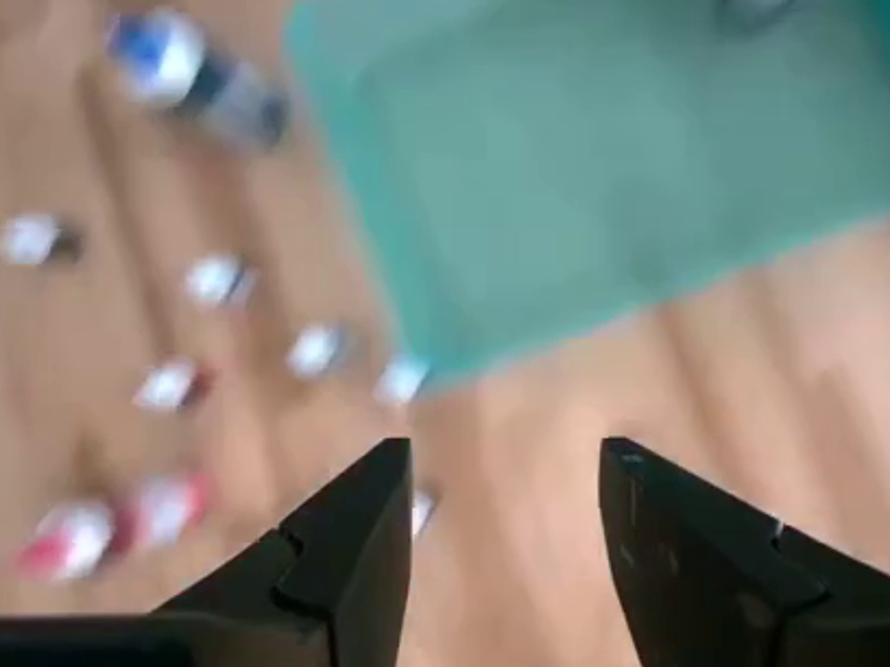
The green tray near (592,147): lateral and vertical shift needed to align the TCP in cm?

right 6.2 cm, then up 2.4 cm

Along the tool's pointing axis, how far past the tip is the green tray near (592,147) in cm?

27.1 cm

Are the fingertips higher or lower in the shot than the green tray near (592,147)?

lower

